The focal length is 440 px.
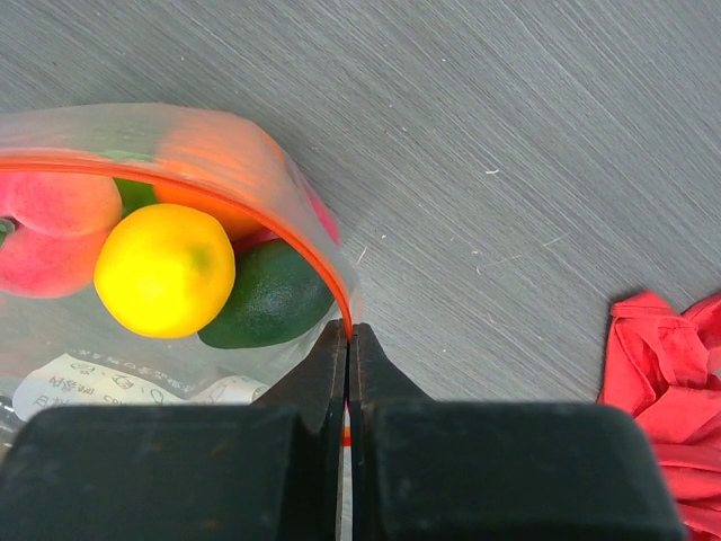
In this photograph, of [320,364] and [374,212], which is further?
[374,212]

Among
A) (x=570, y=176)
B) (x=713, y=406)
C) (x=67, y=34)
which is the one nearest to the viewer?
(x=67, y=34)

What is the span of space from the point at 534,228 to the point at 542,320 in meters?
0.093

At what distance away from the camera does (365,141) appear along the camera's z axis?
0.366m

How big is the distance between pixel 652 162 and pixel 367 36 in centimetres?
29.4

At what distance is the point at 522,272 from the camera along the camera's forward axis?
0.417 m

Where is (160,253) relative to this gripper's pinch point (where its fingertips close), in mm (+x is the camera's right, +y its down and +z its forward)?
(-82, -28, 42)

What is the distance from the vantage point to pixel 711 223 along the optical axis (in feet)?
1.458

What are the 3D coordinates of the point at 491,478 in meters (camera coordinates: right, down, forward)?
(0.010, 0.014, 0.031)

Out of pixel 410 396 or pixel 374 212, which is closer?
pixel 410 396

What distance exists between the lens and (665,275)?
0.447m

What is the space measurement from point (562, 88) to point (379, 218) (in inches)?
7.83

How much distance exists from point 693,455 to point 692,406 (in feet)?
0.153

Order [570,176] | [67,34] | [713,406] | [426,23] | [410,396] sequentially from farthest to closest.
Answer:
[713,406], [570,176], [426,23], [67,34], [410,396]

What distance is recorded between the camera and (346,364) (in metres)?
0.107

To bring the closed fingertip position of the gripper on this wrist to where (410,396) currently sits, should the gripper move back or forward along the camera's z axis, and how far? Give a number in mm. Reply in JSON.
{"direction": "back", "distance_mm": 67}

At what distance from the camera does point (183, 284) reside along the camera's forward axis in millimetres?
193

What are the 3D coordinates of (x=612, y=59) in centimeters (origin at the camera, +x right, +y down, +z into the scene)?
(22.9, -19.2, 38.8)

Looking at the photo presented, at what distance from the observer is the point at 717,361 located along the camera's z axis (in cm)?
46.6

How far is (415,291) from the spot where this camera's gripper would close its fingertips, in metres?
0.259

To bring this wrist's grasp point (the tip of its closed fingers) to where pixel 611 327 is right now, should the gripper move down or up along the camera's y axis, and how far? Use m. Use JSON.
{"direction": "down", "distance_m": 0.034}

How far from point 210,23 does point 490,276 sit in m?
0.313

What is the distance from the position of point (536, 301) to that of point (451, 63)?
231 millimetres

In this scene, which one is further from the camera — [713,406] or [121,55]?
[713,406]

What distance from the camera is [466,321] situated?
418mm

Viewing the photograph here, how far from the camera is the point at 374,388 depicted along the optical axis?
0.087 m

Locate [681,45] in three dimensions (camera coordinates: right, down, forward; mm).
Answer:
(296, -208, 397)
